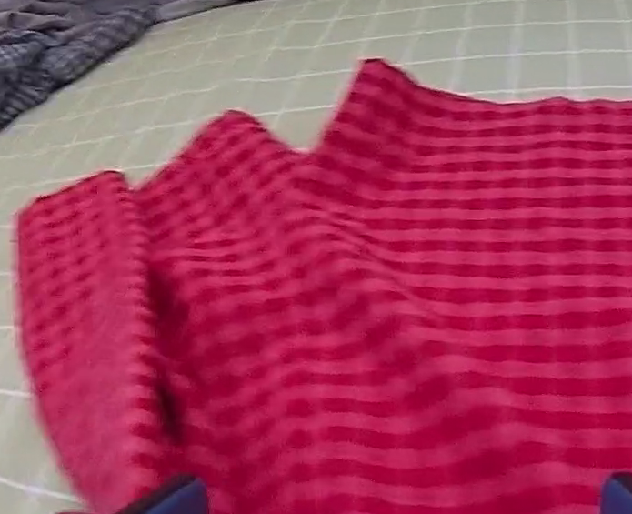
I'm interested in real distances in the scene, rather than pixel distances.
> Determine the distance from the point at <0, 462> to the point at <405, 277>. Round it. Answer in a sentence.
The direct distance between the point at <0, 462> and the point at <405, 277> works out to 22 centimeters.
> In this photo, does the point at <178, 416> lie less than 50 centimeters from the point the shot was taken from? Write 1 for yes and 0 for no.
1
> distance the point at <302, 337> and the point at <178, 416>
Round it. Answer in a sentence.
The distance separating the point at <302, 337> and the point at <178, 416> is roughly 6 centimeters.
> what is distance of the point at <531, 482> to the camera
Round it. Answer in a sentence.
The point at <531, 482> has a depth from the camera of 20 centimeters.
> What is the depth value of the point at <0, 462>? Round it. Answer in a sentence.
The range from the camera to the point at <0, 462> is 30 centimeters.
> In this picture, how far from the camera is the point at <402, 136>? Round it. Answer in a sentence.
The photo places the point at <402, 136> at a depth of 36 centimeters.
